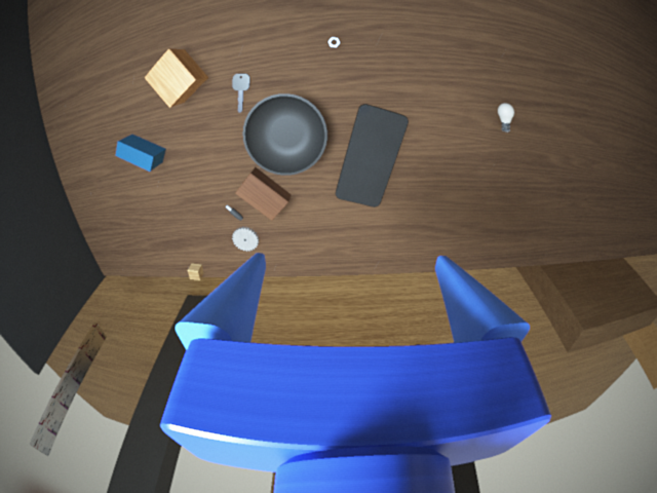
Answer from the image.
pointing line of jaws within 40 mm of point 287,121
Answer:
No
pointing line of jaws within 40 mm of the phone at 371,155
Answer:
No
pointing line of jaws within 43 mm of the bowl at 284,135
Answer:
No
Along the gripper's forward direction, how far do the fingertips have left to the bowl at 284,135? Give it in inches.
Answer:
Roughly 11.5 in ahead of the tips.
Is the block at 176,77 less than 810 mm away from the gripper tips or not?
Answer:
Yes
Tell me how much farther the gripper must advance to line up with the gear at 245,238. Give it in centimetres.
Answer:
The gear at 245,238: 28.6 cm.
